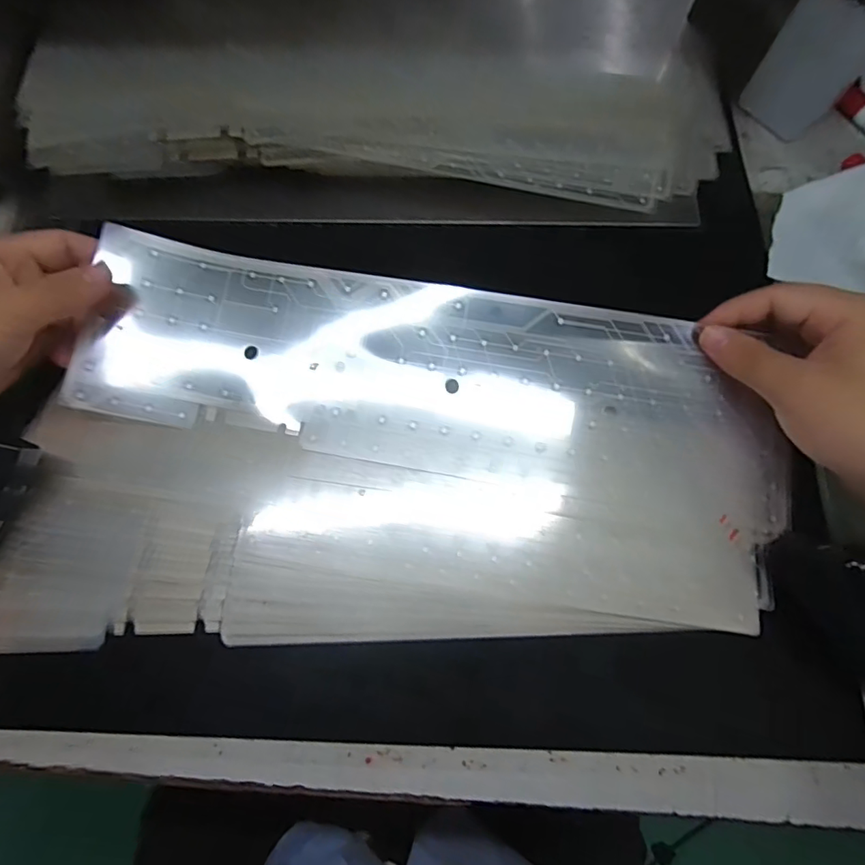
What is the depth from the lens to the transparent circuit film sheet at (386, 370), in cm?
29.7
